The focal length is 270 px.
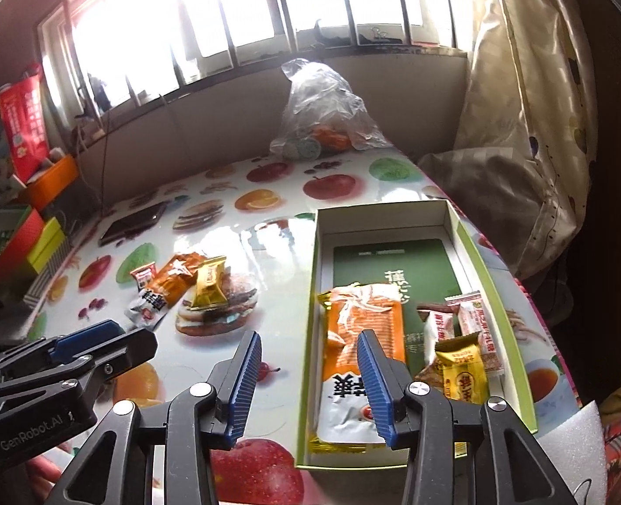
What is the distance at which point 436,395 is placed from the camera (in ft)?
0.23

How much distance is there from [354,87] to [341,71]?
0.161 ft

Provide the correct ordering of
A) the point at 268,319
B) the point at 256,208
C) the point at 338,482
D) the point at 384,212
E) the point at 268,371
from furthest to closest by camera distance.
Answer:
the point at 256,208 > the point at 384,212 > the point at 268,319 > the point at 268,371 > the point at 338,482

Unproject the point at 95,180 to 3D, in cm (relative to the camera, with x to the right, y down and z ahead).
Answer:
(-60.6, -21.5, 56.4)

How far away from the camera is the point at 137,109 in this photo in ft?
1.69

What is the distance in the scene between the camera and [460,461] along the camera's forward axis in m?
0.11

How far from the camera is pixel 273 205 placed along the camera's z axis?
15.50 inches

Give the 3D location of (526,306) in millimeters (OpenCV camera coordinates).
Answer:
(200, 47, 187)

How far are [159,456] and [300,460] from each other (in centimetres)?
13.0

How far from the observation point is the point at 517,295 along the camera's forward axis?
0.20m

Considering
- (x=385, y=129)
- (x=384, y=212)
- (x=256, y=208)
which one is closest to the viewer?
(x=384, y=212)

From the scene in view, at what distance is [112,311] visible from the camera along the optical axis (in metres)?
0.28

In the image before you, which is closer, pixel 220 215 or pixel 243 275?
pixel 243 275

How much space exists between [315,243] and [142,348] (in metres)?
0.17

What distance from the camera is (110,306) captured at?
29.1cm

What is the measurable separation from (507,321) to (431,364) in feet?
0.21

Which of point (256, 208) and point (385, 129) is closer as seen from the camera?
point (256, 208)

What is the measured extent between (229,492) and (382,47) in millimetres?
779

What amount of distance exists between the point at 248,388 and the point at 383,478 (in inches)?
4.75

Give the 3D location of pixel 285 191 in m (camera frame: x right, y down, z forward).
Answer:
(-0.040, -0.097, 0.423)

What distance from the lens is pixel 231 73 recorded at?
50.5cm

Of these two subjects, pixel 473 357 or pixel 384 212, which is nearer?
pixel 473 357

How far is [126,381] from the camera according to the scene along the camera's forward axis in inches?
7.94
